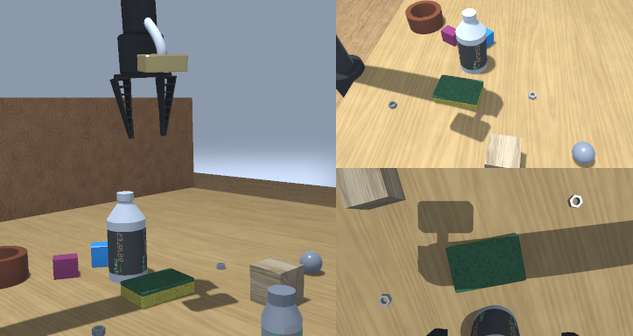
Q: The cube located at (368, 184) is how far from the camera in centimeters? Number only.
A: 28.8
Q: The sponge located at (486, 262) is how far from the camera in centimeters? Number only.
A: 32.9
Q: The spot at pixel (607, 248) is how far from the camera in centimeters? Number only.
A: 34.5
